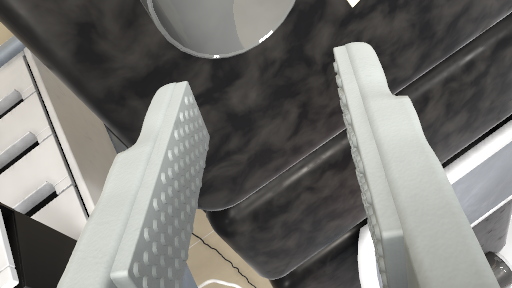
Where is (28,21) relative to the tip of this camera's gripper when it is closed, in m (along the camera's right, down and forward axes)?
(-0.203, -0.086, 0.246)

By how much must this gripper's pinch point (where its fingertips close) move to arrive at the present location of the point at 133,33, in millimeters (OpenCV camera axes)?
(-123, -86, 291)

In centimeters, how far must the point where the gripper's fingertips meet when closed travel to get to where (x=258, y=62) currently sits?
39.4

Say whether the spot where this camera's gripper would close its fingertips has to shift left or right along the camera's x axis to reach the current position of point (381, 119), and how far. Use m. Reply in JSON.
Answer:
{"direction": "right", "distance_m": 0.022}

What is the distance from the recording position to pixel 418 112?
77.2 cm

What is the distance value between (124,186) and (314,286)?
99.0cm

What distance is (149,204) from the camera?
0.092m

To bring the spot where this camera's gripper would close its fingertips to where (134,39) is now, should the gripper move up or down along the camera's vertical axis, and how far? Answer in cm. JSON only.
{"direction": "up", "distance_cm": 8.2}

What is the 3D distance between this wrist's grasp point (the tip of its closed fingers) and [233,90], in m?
0.399

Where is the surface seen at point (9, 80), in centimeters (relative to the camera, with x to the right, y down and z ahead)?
(-47.9, -12.3, 86.7)

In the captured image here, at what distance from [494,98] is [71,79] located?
0.768 metres

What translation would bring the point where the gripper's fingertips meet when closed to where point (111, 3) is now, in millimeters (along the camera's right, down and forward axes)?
(-136, -107, 263)

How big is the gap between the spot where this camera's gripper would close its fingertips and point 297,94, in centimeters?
45.8

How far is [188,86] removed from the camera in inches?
5.23

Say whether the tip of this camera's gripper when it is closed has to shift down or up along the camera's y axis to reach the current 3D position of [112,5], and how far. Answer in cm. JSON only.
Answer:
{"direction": "up", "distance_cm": 10.6}

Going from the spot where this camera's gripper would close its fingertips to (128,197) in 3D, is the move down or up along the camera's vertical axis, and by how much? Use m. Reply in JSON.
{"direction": "down", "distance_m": 0.032}

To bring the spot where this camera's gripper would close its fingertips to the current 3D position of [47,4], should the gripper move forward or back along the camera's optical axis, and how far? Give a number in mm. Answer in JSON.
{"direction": "forward", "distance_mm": 241}

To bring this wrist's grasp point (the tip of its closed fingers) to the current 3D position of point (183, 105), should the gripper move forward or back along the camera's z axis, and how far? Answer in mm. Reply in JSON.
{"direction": "back", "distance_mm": 20}

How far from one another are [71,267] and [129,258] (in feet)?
0.036

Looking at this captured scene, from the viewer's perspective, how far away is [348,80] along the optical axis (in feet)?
0.358
